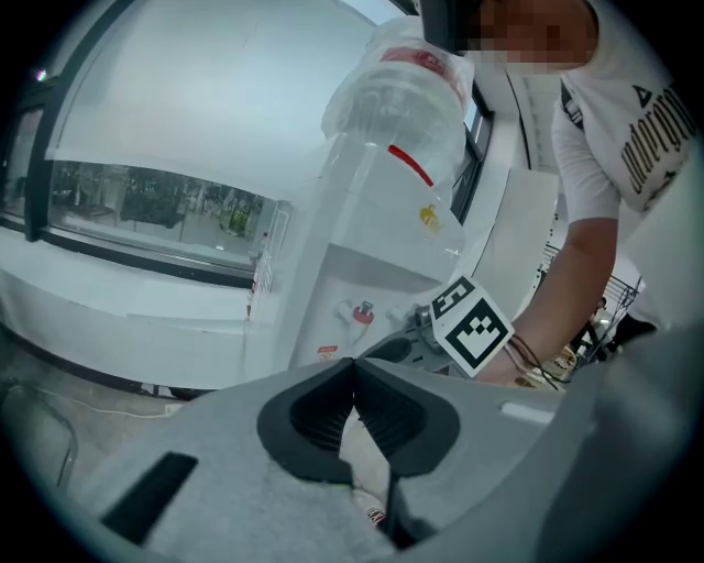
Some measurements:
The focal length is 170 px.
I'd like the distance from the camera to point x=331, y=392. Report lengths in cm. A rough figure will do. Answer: It's 7 centimetres away.
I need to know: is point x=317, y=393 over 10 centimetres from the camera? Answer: No
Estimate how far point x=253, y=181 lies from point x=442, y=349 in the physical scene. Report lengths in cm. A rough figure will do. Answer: Around 79 centimetres.
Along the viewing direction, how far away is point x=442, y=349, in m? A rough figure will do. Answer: I'd estimate 0.15 metres.
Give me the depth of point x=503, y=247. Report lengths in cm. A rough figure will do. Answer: Depth: 97 centimetres.
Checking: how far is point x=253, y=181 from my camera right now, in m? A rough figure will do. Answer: Point x=253, y=181 sits about 0.56 metres away.
